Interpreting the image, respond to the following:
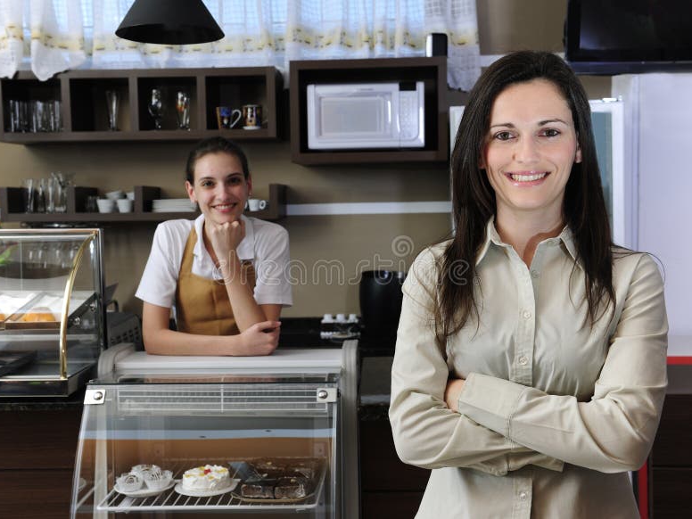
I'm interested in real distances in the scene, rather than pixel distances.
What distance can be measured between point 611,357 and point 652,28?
2383 millimetres

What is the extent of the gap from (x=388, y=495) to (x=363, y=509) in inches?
3.4

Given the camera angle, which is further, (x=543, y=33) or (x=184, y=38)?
(x=543, y=33)

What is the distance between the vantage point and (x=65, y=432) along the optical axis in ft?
6.89

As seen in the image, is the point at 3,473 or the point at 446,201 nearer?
the point at 3,473

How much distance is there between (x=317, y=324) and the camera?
360 cm

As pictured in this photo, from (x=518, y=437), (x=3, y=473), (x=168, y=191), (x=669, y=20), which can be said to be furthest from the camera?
(x=168, y=191)

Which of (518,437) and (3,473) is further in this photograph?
(3,473)

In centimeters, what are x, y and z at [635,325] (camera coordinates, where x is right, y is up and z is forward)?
(50, -12, 124)

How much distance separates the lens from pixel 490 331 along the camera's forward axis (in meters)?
1.28

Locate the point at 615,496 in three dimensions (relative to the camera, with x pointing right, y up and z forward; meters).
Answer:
(0.47, -0.41, 1.25)

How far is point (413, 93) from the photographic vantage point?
10.4 feet

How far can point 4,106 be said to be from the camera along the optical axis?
3399 millimetres

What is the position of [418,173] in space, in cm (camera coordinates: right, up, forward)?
(37, 44, 361)

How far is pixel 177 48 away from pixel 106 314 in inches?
66.9

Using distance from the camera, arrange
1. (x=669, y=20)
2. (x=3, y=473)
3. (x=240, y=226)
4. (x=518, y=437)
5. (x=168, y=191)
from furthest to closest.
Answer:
(x=168, y=191)
(x=669, y=20)
(x=240, y=226)
(x=3, y=473)
(x=518, y=437)

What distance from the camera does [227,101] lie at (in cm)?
356

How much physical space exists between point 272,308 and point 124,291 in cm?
136

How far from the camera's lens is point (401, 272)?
3.17 meters

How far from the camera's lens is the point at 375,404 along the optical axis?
78.6 inches

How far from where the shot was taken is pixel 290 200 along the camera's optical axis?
364 cm

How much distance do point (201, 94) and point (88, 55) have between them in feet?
2.29

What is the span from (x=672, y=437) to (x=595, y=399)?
1283mm
